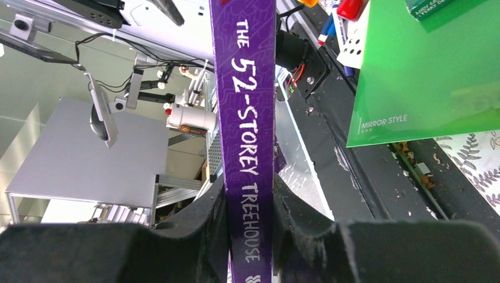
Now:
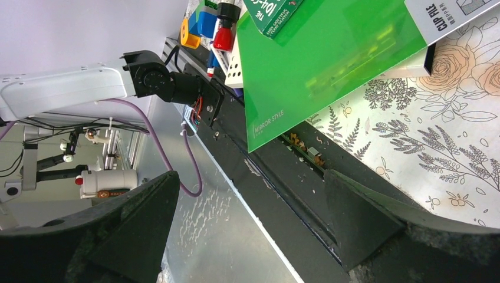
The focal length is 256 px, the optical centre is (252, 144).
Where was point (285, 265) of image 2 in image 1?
hidden
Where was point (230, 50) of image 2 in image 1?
[355, 20]
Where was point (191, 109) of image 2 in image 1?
[288, 74]
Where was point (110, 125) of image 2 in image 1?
[204, 67]
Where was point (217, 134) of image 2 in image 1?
[311, 109]
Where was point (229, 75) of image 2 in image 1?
[345, 50]
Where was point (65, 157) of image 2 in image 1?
[159, 83]
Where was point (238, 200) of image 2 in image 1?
[314, 185]
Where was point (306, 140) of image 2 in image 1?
[419, 152]
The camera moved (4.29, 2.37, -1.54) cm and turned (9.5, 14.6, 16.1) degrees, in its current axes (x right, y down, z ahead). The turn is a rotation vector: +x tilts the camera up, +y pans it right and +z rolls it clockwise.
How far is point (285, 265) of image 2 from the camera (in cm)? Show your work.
Match in image 1: hidden, so can't triangulate
Depth by eye: about 33.4 cm
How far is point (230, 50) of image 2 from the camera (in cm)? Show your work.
Match in image 1: (355, 20)
Lens distortion: small
Without the rotation = (355, 20) rotated by (-9.5, -14.6, -16.1) degrees = (254, 61)
Parallax in x = 254 - 230 = 24 px
Pixels from centre = 254 - 252 = 2 px
Depth = (focal length * move right - pixels from centre * move ahead) / parallax = (256 * 4.29 - 2 * (-1.54)) / 24 = (1098.24 - (-3.08)) / 24 = 1101.32 / 24 = 45.9 cm
